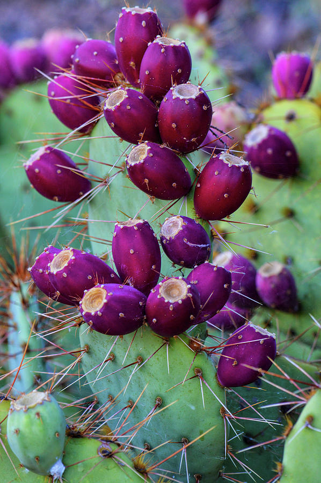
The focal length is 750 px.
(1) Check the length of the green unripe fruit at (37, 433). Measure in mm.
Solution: About 53 mm.
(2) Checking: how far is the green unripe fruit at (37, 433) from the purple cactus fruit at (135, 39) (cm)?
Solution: About 29.1 cm.
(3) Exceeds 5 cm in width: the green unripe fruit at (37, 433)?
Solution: No.
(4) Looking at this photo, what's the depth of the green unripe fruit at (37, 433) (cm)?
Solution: About 47.2 cm.
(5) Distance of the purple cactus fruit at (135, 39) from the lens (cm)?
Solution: About 55.6 cm.
